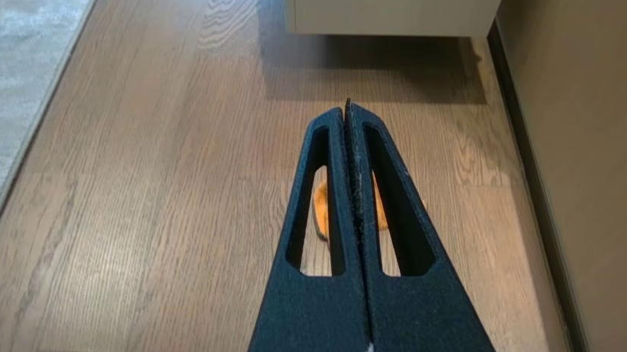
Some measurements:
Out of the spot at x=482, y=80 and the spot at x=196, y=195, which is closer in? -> spot at x=196, y=195
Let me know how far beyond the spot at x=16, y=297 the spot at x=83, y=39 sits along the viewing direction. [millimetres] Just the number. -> 292
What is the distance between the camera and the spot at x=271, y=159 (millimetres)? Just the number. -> 878
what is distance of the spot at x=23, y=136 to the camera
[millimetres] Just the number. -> 892
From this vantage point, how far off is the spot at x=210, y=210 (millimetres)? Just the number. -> 823
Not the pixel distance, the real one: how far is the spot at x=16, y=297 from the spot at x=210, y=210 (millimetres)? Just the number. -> 320
